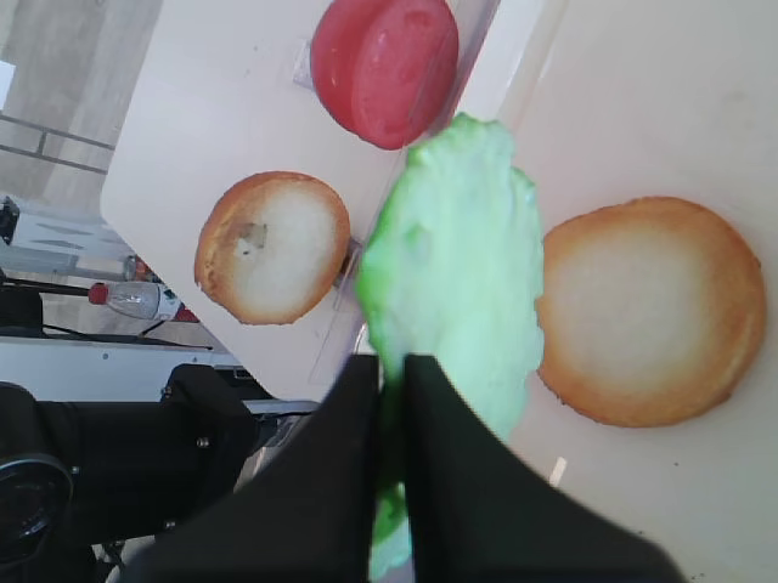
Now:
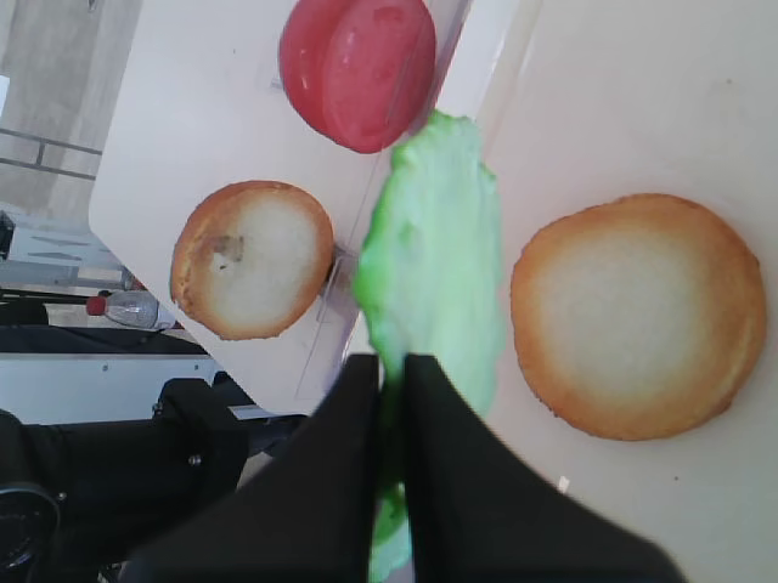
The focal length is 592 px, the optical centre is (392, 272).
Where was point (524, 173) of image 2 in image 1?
[540, 174]
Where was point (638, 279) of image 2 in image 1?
[647, 276]
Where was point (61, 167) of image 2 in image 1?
[60, 156]
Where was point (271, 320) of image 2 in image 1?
[288, 307]
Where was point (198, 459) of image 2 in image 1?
[206, 442]
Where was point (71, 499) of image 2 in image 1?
[84, 473]
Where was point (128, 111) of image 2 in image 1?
[145, 102]
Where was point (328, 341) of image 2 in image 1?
[342, 332]
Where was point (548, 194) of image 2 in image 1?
[563, 195]
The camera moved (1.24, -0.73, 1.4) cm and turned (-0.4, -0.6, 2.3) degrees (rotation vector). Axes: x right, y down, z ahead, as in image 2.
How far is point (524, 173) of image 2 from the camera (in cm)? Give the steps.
Match in image 1: (540, 174)
Lens distortion: small
Without the rotation = (540, 174) rotated by (0.4, 0.6, -2.3) degrees = (543, 163)
Disparity in x = 543 - 524 = 19 px
Pixels from centre = 543 - 392 = 151 px
Depth = (focal length * move right - pixels from centre * move ahead) / disparity = (592 * 1.24 - 151 * 1.4) / 19 = (734.08 - 211.4) / 19 = 522.68 / 19 = 27.5 cm
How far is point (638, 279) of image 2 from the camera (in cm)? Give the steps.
Match in image 1: (647, 276)
Lens distortion: small
Without the rotation = (647, 276) rotated by (0.4, 0.6, -2.3) degrees = (654, 261)
Disparity in y = 261 - 279 = -18 px
Pixels from centre = 261 - 272 = -11 px
Depth = (focal length * move down - pixels from centre * move ahead) / disparity = (592 * (-0.73) - (-11) * 1.4) / (-18) = (-432.16 - (-15.4)) / (-18) = -416.76 / (-18) = 23.2 cm
